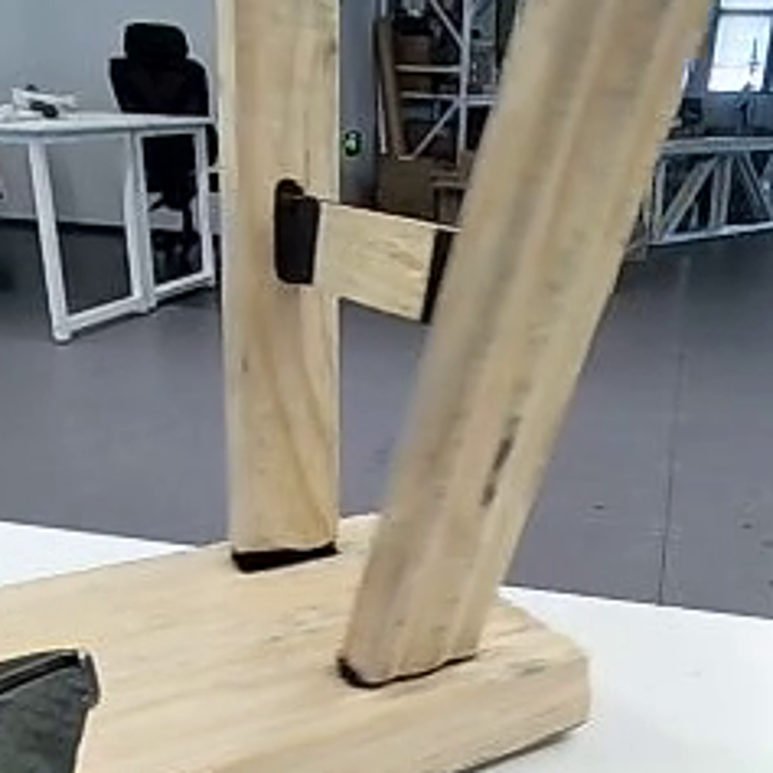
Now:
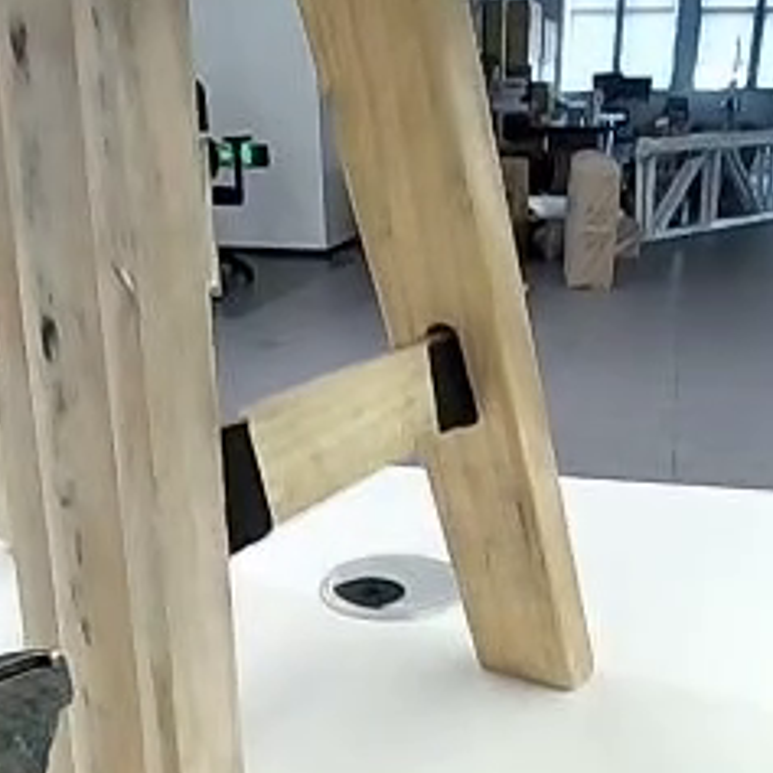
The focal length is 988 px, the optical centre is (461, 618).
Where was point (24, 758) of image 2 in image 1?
on the gripper
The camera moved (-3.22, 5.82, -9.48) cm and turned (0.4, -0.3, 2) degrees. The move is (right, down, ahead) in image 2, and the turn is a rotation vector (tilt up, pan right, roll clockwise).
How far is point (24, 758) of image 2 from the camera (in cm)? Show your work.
In image 1: it moves with the camera, so can't triangulate
Depth: about 9.1 cm
